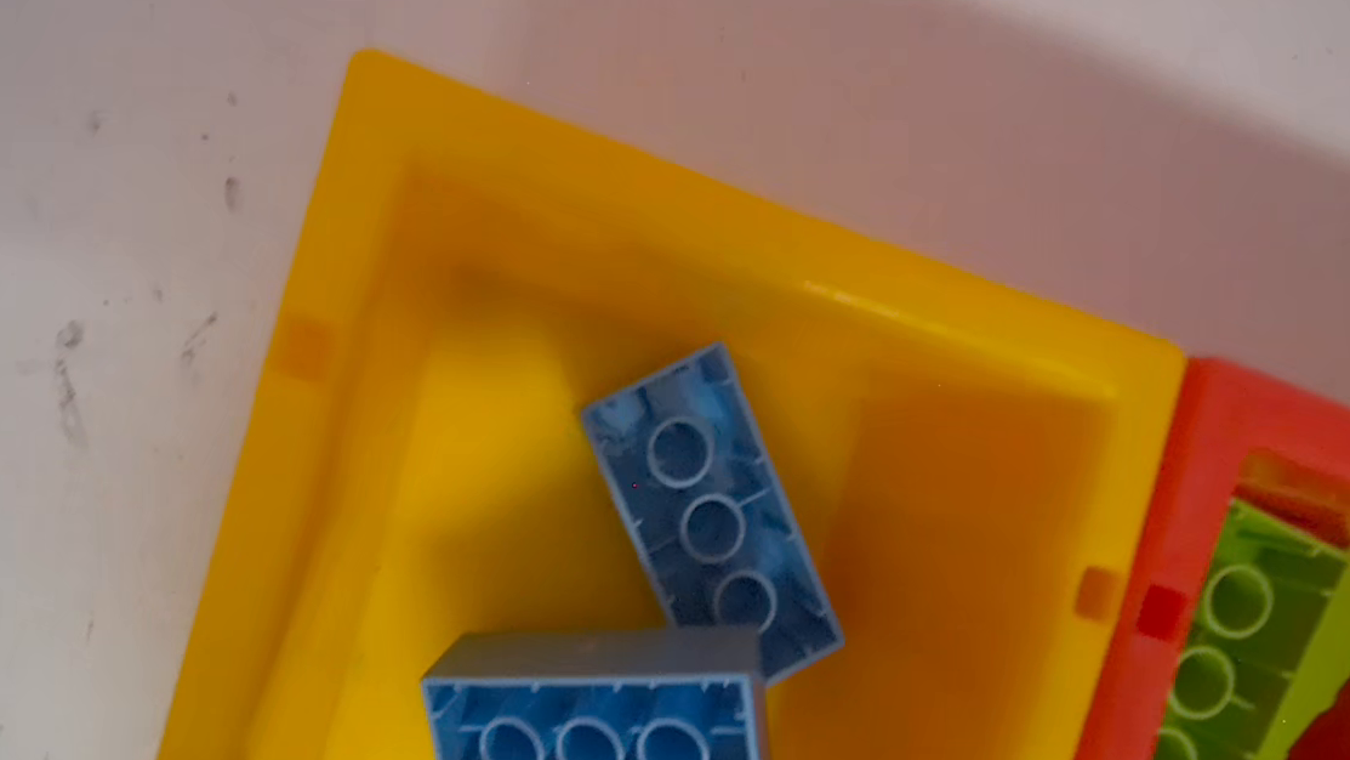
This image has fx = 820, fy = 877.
Side to side, the width of the light blue studded plastic brick at [675, 437] is about 3.1 cm.
The overall length of the light blue studded plastic brick at [675, 437] works out to 6.4 cm.
